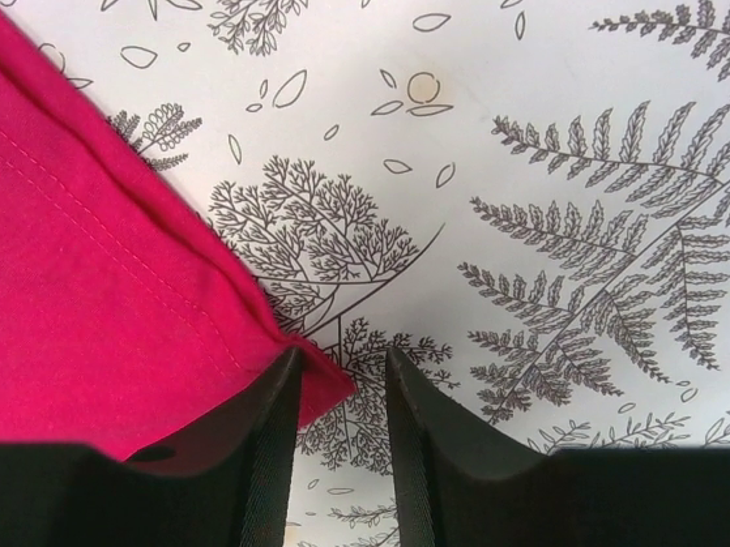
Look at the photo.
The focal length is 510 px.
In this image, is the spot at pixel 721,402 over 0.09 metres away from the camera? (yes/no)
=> yes
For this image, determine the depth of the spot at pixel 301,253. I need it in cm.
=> I'd say 14 centimetres.
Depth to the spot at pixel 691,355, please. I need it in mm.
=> Close to 143 millimetres.
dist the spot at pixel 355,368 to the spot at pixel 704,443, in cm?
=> roughly 11 centimetres
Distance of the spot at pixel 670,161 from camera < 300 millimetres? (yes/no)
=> yes
